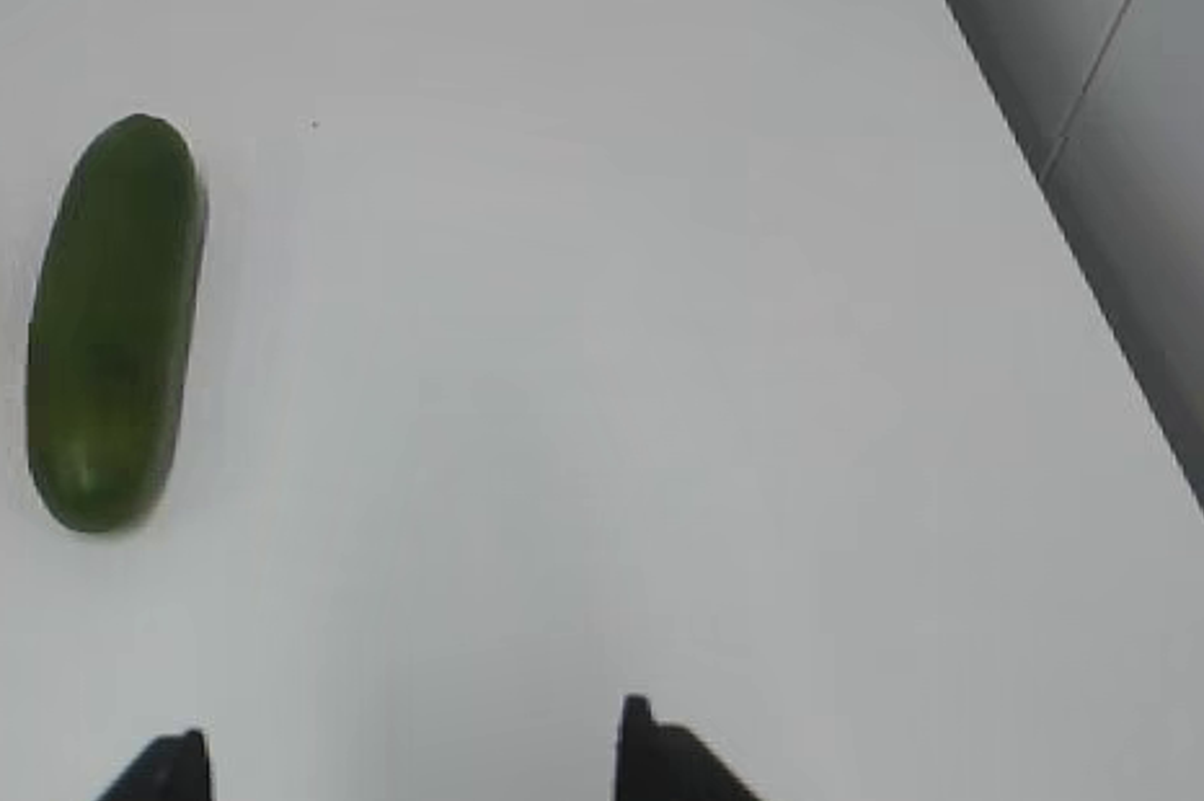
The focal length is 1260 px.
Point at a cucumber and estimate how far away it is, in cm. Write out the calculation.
Position in the image: (125, 244)
Endpoints: (34, 313), (190, 334)
Size in pixels = √((190 - 34)² + (334 - 313)²) = 157 px
Actual size ≈ 5.3 cm
Distance from the camera = focal length × actual size / size in pixels = 1260 × 5.3 / 157 = 42.5 cm
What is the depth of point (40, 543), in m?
0.403
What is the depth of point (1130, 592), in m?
0.402
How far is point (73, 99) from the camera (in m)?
0.529
